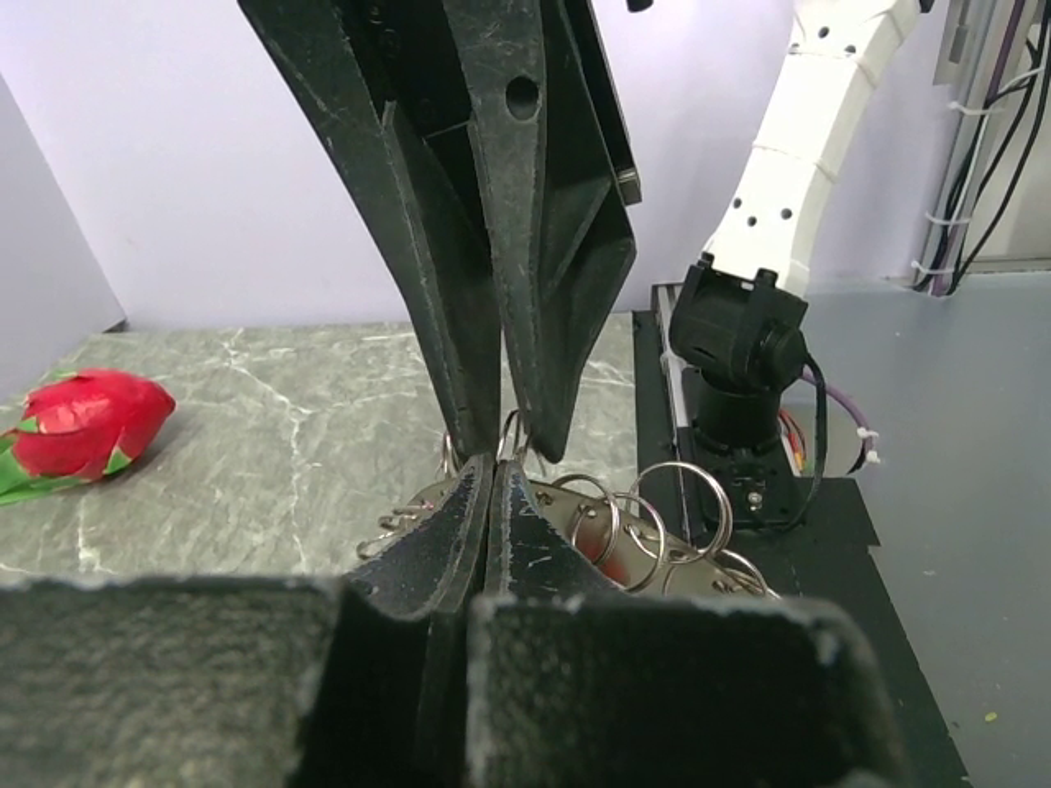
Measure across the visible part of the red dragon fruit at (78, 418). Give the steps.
Physical span ≈ 9.3 cm
Edge pixels: (68, 376), (94, 479)
Span in pixels = sqrt((94 - 68)^2 + (479 - 376)^2) = 106 px
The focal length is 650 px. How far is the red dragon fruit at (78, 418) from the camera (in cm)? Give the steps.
Depth = focal length * physical span / span in pixels = 650 * 9.3 / 106 = 57.0 cm
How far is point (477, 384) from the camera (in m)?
0.157
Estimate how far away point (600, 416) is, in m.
0.580
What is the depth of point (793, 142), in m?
0.405
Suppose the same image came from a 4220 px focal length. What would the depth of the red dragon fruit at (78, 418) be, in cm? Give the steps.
Depth = focal length * physical span / span in pixels = 4220 * 9.3 / 106 = 370.2 cm
